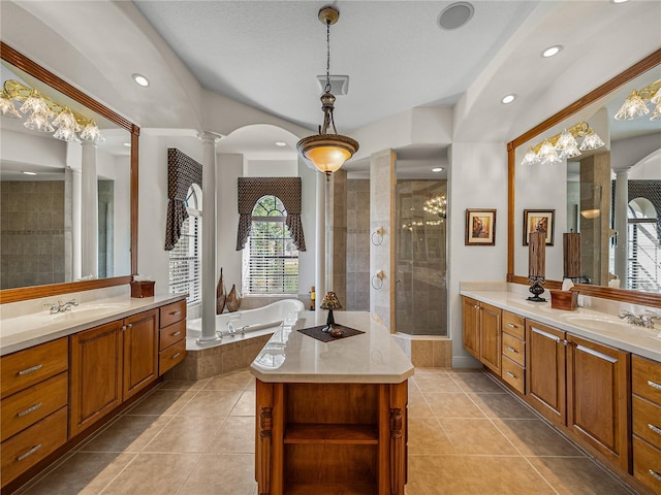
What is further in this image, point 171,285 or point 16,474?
point 171,285

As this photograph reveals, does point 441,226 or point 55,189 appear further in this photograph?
point 441,226

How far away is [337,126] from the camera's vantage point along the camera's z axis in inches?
154

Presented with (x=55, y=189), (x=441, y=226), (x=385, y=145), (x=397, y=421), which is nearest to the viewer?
(x=397, y=421)

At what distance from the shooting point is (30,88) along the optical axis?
206 centimetres

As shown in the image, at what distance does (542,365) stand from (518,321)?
1.25 ft

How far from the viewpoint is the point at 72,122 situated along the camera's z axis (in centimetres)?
238

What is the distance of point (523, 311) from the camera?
7.84ft

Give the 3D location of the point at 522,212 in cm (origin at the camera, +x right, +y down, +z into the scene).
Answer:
(216, -39, 327)

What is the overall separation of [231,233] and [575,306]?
15.6 ft

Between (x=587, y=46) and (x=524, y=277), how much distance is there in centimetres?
213

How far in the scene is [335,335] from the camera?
5.77 feet

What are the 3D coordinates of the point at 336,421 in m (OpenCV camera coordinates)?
(0.03, 0.88, 1.48)

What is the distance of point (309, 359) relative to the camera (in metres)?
1.40

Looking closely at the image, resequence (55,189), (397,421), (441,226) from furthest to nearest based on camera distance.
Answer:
(441,226), (55,189), (397,421)

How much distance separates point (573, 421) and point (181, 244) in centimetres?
482

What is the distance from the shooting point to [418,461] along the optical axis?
1.93 metres

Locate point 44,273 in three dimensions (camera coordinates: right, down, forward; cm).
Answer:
(-212, 20, 216)

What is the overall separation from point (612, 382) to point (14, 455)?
3.19 m

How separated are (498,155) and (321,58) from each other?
2361 mm

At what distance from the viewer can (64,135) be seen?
231 cm

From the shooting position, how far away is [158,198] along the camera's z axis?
367cm

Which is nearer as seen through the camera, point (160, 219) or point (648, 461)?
point (648, 461)
